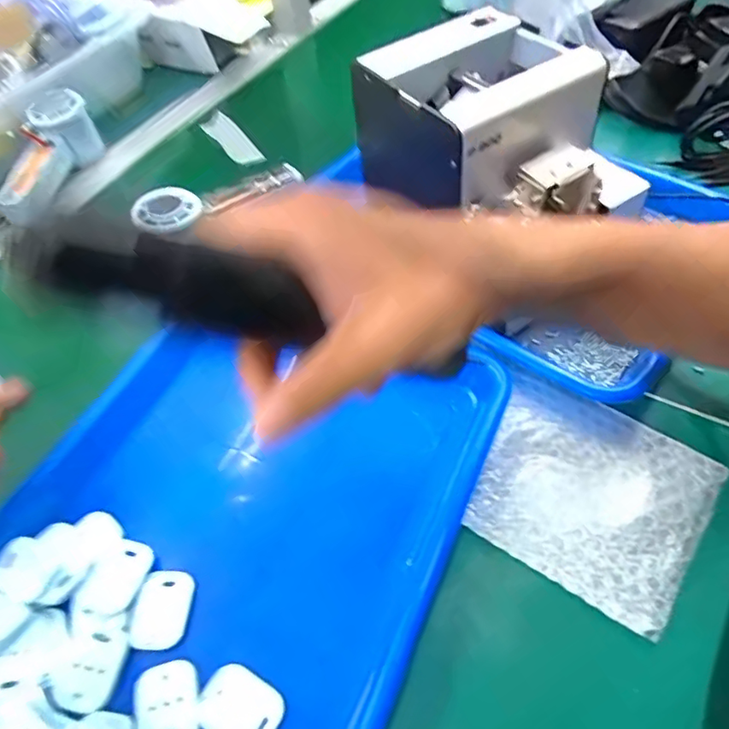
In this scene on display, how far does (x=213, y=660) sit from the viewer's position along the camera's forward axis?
29.1cm

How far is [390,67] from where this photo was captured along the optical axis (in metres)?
0.396

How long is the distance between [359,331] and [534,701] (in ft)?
0.719

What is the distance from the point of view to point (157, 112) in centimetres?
64.2

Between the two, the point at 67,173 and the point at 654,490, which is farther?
the point at 67,173

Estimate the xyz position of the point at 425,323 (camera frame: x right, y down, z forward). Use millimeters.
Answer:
(22, -15, 200)

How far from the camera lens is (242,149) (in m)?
0.735

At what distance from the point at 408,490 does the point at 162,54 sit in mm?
659

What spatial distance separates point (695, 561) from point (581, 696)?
9.7 centimetres

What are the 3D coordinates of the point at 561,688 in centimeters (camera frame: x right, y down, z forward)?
(10.1, 16.5, 28.2)

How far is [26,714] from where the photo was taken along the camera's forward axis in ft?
0.883

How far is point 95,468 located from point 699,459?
0.372 metres

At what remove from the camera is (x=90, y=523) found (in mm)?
338

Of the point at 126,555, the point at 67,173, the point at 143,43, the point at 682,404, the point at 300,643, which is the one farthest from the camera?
the point at 143,43

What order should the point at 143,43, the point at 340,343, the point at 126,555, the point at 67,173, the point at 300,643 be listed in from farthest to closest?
the point at 143,43
the point at 67,173
the point at 126,555
the point at 300,643
the point at 340,343

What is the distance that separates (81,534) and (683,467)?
0.363m

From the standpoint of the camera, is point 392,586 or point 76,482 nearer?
point 392,586

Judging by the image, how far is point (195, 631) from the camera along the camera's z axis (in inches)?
11.85

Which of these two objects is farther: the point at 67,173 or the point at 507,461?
the point at 67,173

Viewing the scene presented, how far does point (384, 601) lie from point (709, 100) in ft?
1.765

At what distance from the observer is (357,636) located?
0.297 meters

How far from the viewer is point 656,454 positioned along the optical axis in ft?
1.116

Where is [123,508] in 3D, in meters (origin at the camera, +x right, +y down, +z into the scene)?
(-0.146, 0.088, 0.340)
